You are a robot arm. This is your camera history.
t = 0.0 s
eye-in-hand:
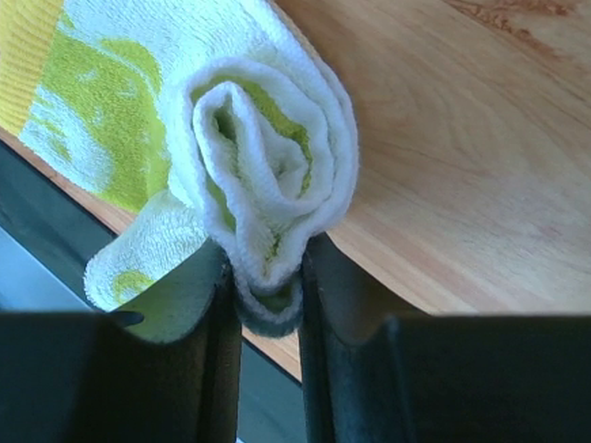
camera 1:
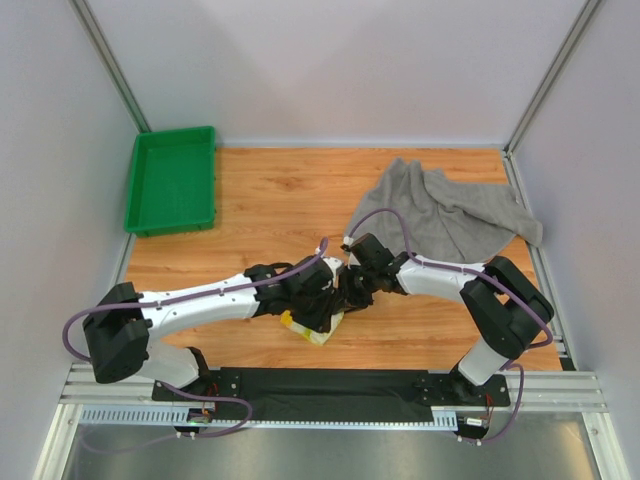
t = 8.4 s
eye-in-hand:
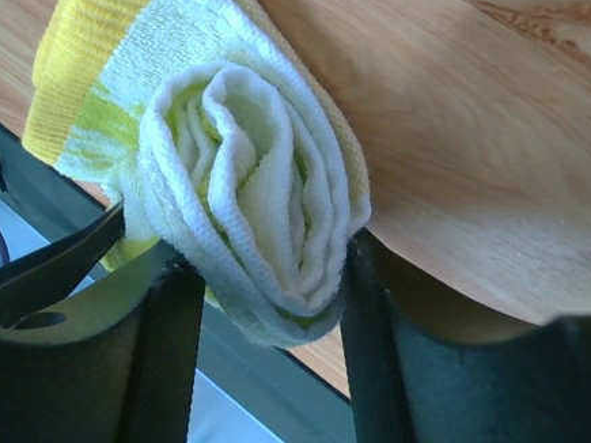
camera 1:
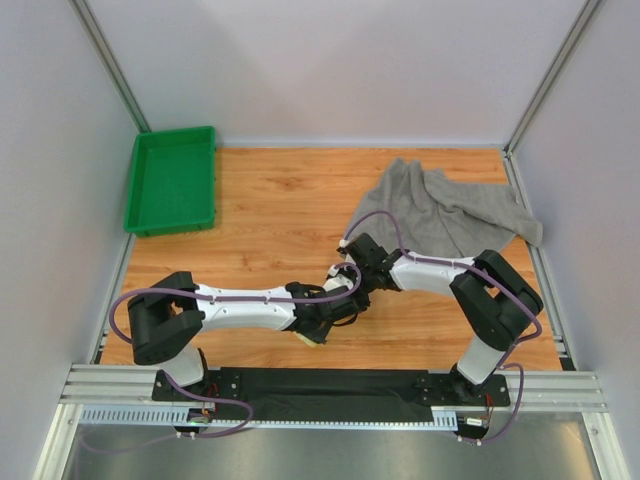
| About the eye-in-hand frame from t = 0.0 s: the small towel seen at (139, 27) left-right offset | Left by 3.5 cm. |
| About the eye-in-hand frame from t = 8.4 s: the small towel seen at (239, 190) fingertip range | 4.4 cm. |
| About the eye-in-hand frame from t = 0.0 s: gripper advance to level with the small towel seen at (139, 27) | 3.4 cm. |
